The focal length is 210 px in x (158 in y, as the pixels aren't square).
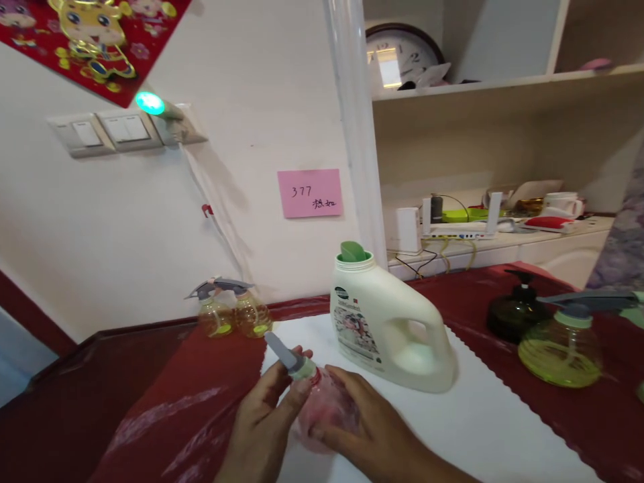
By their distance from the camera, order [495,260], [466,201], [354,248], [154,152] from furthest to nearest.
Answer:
1. [466,201]
2. [495,260]
3. [154,152]
4. [354,248]

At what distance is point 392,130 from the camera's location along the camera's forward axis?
724 mm

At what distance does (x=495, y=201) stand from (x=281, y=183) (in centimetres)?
59.6

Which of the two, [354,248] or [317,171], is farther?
[317,171]

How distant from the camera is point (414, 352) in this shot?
31.0 centimetres

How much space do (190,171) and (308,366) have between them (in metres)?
0.496

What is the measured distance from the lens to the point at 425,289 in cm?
58.8

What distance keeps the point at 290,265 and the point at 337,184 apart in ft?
0.971

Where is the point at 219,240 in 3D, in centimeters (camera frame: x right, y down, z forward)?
(-24.9, -0.3, 51.1)

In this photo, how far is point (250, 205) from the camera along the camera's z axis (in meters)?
0.487

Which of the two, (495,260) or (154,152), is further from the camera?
(495,260)

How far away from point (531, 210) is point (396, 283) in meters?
0.999

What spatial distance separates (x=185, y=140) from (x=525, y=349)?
0.756 m

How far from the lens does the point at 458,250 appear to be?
62.7 centimetres

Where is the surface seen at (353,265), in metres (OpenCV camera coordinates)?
(0.044, 0.045, 0.296)

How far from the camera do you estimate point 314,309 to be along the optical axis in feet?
1.800

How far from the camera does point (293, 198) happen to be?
1.597 feet

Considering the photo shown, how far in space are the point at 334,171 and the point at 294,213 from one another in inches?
6.06

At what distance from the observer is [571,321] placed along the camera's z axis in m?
0.280

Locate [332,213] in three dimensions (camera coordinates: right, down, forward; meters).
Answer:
(0.025, -0.091, 0.510)

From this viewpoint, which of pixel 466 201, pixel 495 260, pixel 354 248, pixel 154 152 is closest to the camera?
pixel 354 248

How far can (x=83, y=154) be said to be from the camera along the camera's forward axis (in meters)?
0.406

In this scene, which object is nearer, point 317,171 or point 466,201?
point 317,171
